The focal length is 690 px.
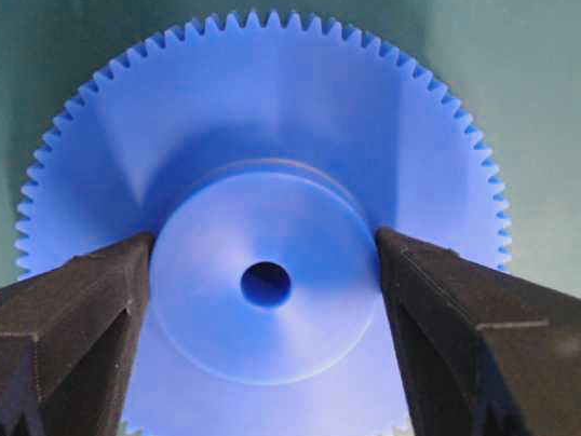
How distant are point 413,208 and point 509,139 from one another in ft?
0.12

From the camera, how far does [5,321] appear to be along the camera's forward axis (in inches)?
4.17

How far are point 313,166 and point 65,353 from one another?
0.07m

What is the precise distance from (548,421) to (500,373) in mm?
13

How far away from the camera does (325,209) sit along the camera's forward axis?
15.4 centimetres

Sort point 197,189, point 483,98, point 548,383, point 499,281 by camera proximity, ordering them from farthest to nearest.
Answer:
point 483,98 > point 197,189 > point 499,281 > point 548,383

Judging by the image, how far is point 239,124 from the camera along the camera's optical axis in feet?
0.52

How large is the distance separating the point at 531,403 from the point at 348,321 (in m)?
0.08

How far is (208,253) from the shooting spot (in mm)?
156

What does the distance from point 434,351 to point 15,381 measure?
7.8cm

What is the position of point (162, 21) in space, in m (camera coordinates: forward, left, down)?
(0.167, 0.031, -0.048)

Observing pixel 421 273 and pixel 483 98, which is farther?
pixel 483 98

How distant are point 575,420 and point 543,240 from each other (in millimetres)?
121

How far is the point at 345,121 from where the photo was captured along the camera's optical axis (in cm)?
15.9

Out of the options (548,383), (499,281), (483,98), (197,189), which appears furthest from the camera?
(483,98)

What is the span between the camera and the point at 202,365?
164mm

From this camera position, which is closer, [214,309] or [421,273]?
[421,273]

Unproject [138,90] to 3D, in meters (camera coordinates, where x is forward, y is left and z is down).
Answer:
(0.156, 0.035, -0.029)

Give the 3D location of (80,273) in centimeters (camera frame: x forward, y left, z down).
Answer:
(13.0, 4.0, 1.1)

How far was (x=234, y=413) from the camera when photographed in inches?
6.98

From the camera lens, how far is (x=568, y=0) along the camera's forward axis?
171mm

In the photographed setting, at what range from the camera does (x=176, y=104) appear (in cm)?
15.7

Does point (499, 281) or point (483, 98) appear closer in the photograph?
point (499, 281)
